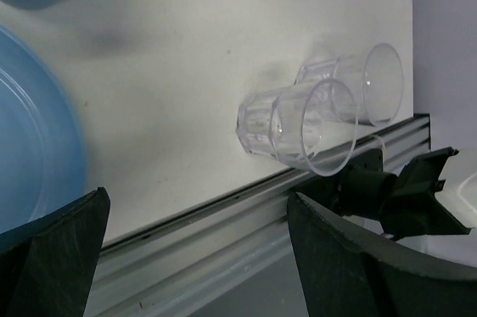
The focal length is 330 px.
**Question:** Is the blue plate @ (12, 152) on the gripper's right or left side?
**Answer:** Left

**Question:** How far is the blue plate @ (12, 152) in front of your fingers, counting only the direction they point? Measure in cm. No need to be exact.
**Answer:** 6 centimeters

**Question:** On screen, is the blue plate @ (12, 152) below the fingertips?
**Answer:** No

